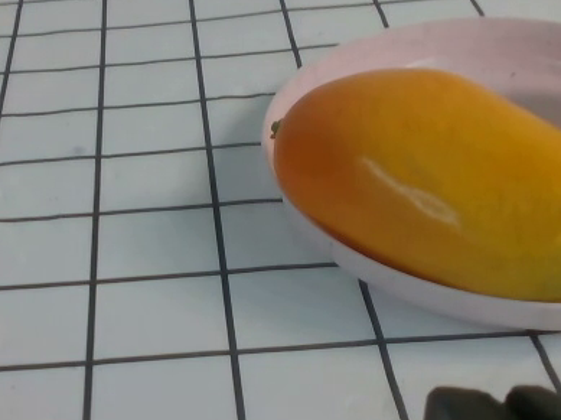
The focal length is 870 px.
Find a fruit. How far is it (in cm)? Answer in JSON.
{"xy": [418, 166], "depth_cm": 27.4}
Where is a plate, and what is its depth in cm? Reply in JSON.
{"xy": [528, 61], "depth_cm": 37.8}
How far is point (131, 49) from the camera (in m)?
0.431
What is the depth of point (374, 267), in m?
0.282
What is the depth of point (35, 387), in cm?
27.8
